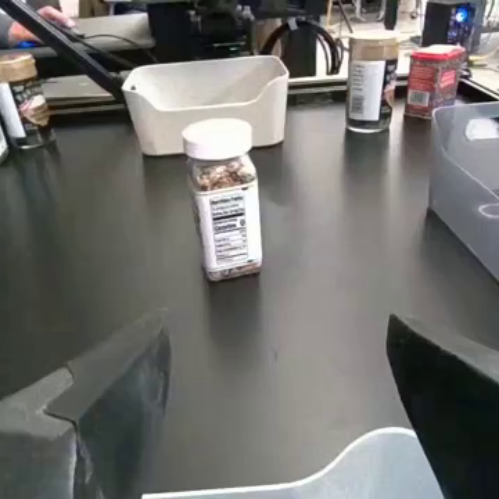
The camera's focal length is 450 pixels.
Question: The jar at (223, 180): how wide?
Answer: 45mm

Question: What's the camera depth reading for the jar at (223, 180)?
Answer: 297mm

Question: From end to end, how long is the jar at (223, 180)?
Answer: 114mm

